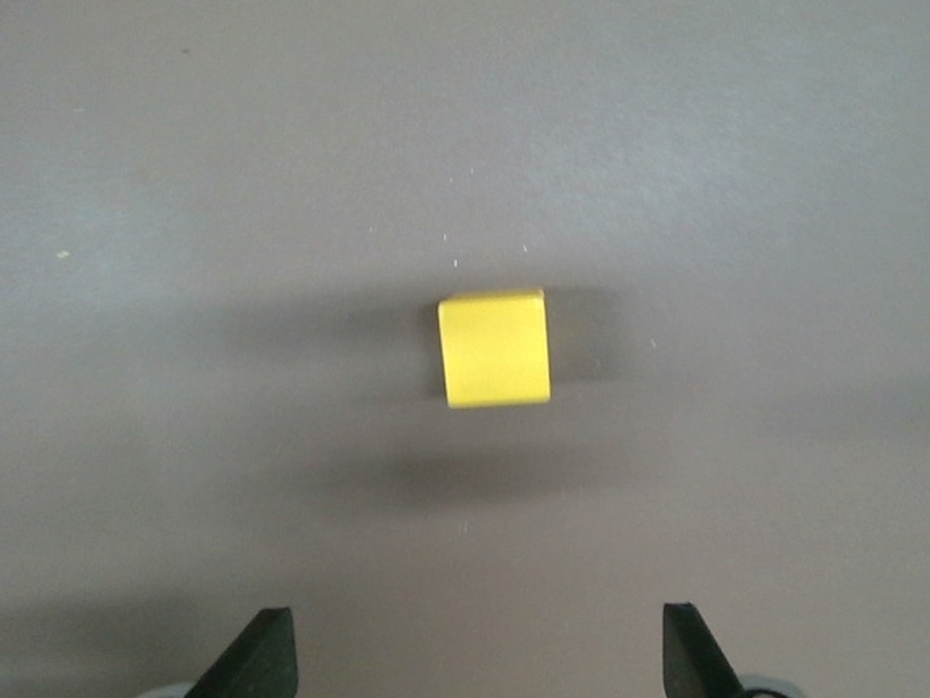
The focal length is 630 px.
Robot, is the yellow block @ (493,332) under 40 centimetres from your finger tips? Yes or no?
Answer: yes
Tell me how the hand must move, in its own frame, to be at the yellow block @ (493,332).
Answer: left 0.1 centimetres / up 7.1 centimetres / forward 14.6 centimetres
